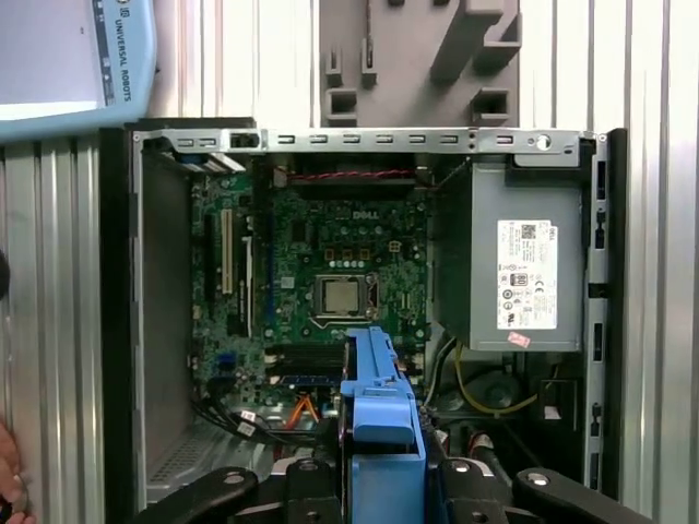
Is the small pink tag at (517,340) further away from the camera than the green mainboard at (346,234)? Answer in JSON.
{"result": false}
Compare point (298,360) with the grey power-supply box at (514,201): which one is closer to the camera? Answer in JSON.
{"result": "grey power-supply box at (514,201)"}
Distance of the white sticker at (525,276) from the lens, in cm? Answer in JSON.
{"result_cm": 30.5}
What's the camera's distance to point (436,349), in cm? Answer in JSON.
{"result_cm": 45.7}
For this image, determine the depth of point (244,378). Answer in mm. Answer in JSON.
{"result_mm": 441}
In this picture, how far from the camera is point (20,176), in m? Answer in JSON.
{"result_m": 0.464}
